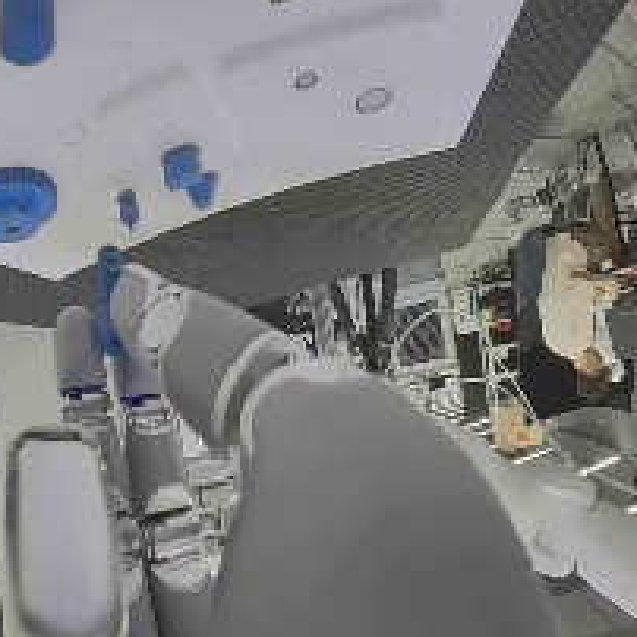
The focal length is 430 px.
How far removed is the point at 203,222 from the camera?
36.9 cm

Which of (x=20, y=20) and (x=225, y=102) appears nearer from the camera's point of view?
(x=20, y=20)

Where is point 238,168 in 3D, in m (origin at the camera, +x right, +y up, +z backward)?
(-0.055, 0.087, -0.295)

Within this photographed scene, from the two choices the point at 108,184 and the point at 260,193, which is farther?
the point at 260,193

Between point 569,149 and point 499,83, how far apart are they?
2481 millimetres

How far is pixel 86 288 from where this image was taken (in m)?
0.417

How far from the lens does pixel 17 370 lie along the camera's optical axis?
0.986 metres

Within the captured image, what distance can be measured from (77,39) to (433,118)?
0.235 metres

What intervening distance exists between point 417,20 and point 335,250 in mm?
361

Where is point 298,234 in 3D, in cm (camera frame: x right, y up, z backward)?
(-2.2, 7.4, -47.1)

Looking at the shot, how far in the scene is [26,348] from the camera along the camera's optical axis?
1036 mm

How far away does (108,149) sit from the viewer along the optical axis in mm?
225

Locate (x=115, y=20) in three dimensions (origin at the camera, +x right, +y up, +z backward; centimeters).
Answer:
(-7.8, 10.5, -15.1)

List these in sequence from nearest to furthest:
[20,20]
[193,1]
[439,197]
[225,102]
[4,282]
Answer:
1. [20,20]
2. [193,1]
3. [225,102]
4. [4,282]
5. [439,197]

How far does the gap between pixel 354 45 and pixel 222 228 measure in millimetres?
221

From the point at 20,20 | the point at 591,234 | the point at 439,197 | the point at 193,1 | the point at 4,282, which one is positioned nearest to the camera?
the point at 20,20

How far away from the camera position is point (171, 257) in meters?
0.418

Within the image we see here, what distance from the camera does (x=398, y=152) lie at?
0.339 metres

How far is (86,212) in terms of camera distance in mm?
276

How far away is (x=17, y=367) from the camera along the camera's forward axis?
988 millimetres

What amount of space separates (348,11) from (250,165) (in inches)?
5.11

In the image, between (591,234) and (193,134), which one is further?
(591,234)

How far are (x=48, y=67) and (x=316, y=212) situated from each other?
29.5cm
